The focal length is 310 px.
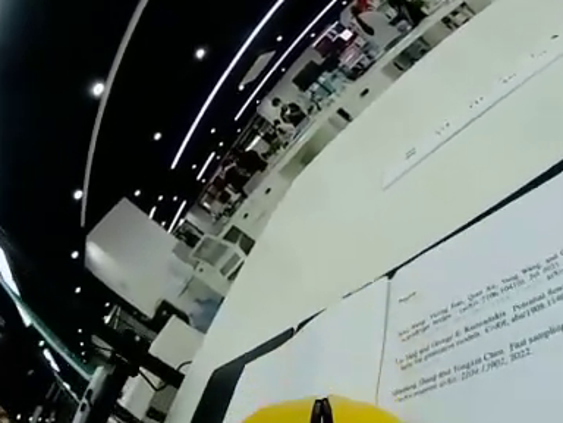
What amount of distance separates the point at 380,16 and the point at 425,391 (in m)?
4.52

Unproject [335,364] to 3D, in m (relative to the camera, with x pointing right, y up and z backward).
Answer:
(0.031, -0.091, -0.167)

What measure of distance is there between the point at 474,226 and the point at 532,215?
0.04m

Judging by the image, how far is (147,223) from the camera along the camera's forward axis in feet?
15.10

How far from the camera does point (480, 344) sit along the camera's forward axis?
93 millimetres

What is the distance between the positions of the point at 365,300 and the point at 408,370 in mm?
75

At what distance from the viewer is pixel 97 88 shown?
257.8cm

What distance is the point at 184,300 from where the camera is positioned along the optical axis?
3982mm

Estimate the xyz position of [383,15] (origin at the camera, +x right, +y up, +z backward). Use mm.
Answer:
(1248, 2723, -3440)

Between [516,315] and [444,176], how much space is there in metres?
0.16

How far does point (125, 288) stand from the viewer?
4148 millimetres

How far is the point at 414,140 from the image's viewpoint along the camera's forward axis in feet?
1.15

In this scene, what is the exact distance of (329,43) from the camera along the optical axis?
14.598ft

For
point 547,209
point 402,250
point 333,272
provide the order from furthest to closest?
1. point 333,272
2. point 402,250
3. point 547,209

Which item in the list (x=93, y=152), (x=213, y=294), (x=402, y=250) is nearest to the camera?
(x=402, y=250)

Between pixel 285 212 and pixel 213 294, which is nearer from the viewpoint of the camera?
pixel 285 212

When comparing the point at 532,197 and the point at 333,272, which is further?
the point at 333,272

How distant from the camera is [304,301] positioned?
0.29m

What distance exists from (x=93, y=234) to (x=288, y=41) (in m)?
5.02

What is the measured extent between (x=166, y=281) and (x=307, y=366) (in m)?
4.29

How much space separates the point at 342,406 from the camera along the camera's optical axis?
9.0 cm

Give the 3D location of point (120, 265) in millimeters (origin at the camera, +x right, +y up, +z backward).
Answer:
(-2309, -666, -3971)

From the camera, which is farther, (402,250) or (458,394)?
(402,250)
